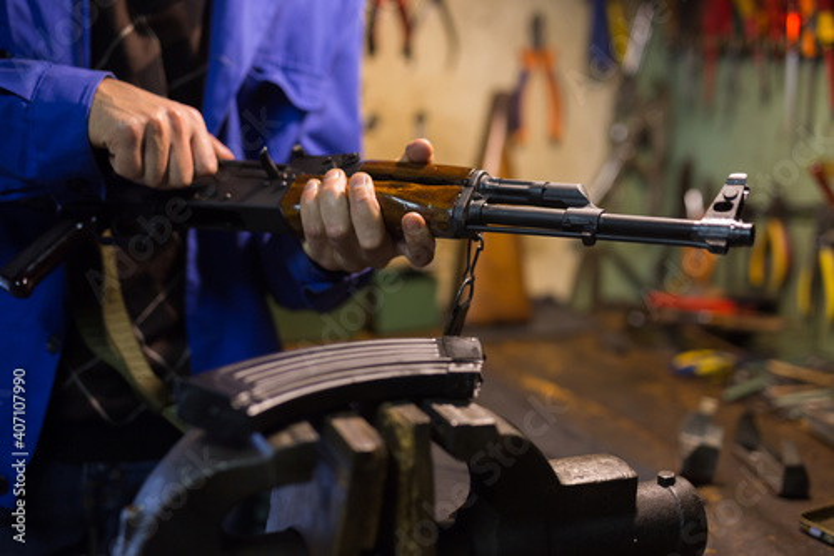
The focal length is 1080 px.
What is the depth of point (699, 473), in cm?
71.1
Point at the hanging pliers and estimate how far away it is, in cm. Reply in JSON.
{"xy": [552, 85], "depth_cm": 162.0}
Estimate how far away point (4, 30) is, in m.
0.598
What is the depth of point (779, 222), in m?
1.351
